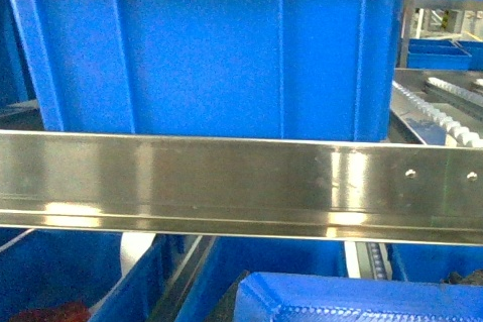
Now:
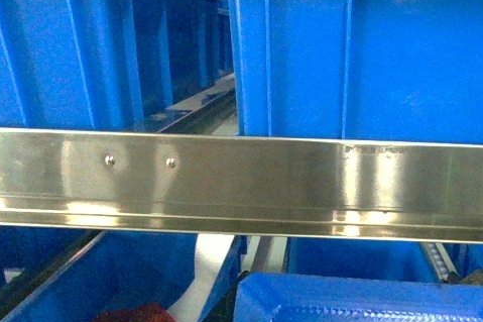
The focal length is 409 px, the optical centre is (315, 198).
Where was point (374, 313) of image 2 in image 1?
moved
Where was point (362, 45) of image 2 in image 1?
[139, 41]
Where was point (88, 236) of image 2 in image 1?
[12, 235]
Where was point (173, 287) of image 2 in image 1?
[101, 285]
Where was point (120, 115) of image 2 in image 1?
out of view
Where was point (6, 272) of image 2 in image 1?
out of view
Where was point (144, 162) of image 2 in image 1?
out of view
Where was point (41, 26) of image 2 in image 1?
out of view
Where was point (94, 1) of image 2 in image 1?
out of view
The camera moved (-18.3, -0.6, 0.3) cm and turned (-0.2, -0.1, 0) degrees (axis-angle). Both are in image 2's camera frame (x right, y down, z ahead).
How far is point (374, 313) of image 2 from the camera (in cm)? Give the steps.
In image 1: it moved, so can't triangulate
Depth by eye ≈ 6.3 cm
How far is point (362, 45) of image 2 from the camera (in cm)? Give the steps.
In image 1: (139, 41)
Lens distortion: small
With the camera's turn undone = (139, 41) rotated by (0.2, 0.1, 0) degrees = (140, 39)
Parallax in x = 140 − 362 = -222 px
Pixels from centre = 140 − 315 = -175 px
Depth = (focal length × move right − pixels from centre × move ahead) / parallax = (409 × (-18.3) − (-175) × 0.3) / (-222) = (-7484.7 − (-52.5)) / (-222) = -7432.2 / (-222) = 33.5 cm
